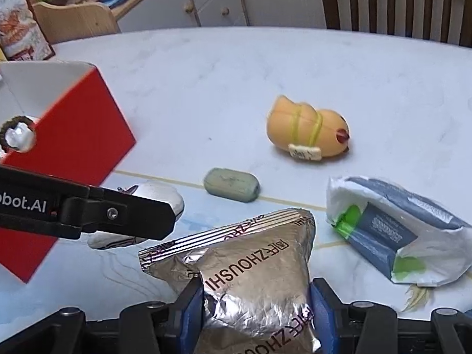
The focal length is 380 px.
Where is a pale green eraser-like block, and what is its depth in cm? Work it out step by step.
Location: (223, 183)
Edges: (204, 178), (259, 190)
Apparent size = sqrt((259 - 204)^2 + (190 - 178)^2) = 56 px
True size: about 5.0 cm
Depth = focal length * true size / apparent size = 380 * 5.0 / 56 = 33.9 cm
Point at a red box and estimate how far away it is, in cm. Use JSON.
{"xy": [84, 134], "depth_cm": 33.5}
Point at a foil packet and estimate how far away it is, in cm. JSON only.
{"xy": [257, 339], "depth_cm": 11.0}
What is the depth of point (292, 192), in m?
0.32
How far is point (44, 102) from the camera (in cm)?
44.3
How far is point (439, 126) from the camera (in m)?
0.33
